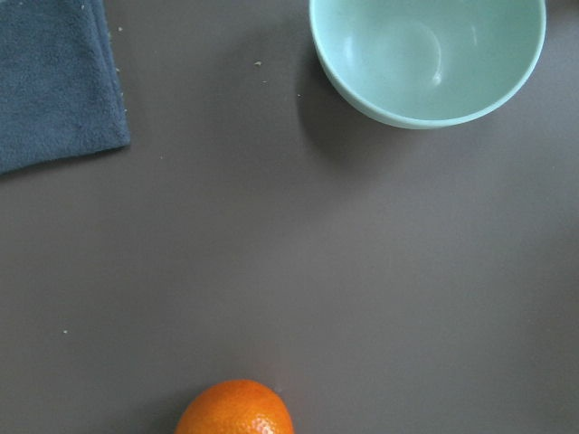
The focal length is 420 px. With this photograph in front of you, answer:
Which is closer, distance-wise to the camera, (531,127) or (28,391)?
(28,391)

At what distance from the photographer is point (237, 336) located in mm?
275

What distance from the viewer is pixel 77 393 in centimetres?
26.9

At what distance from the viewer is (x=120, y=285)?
0.276 m

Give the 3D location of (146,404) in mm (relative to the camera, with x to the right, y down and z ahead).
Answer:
(-93, 122, 270)

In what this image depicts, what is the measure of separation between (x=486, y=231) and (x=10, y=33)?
0.347 meters

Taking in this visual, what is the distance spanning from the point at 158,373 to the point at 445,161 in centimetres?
23.8

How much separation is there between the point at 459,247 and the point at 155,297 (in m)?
0.206

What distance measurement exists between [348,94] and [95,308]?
0.210 metres

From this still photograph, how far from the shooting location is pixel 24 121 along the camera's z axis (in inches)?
10.78

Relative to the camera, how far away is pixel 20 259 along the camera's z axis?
27.5cm

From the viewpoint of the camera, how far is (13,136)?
0.894 ft

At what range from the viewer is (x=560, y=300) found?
282 mm

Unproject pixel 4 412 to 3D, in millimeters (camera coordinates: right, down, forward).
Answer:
(-184, 127, 267)

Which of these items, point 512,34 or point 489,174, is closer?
point 512,34

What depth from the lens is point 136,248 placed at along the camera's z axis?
0.911 feet

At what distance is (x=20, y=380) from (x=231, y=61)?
0.827 feet

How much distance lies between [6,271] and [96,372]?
0.089m

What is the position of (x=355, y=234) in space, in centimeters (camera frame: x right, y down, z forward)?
(4.3, 1.3, 28.2)

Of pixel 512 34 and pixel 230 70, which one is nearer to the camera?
pixel 512 34

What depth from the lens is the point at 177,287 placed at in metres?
0.277
